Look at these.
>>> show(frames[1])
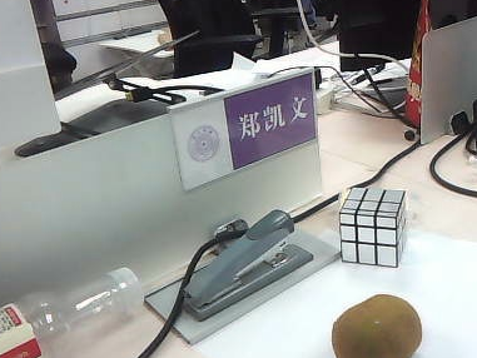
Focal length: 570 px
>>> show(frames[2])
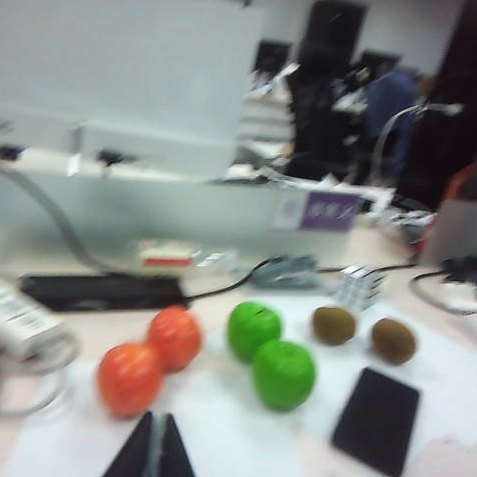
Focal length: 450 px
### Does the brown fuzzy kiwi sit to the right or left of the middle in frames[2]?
Right

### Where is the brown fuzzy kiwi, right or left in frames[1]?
Right

